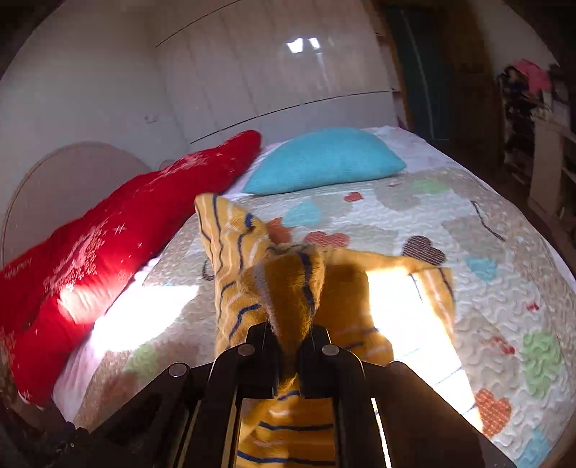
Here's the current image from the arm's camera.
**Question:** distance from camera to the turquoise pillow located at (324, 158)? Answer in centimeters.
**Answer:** ~52.4 centimetres

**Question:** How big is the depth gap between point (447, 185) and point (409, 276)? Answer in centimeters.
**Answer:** ~13.8 centimetres

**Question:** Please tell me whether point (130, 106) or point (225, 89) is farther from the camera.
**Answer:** point (225, 89)

